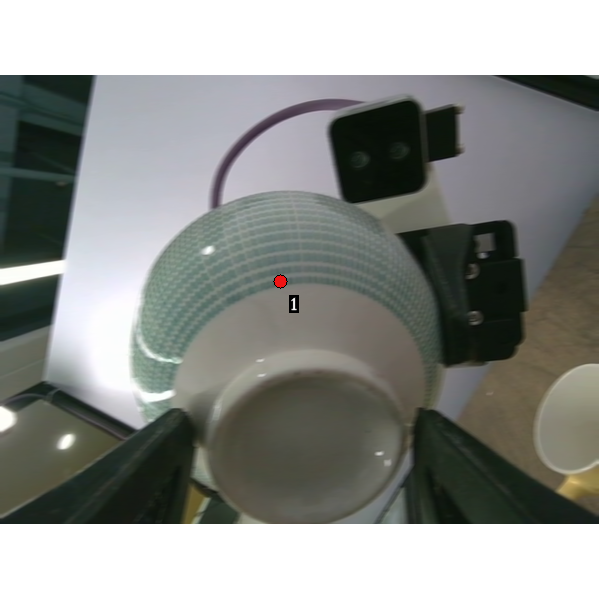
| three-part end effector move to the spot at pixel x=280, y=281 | 0.6cm to the left / 3.7cm up / 1.4cm forward. |
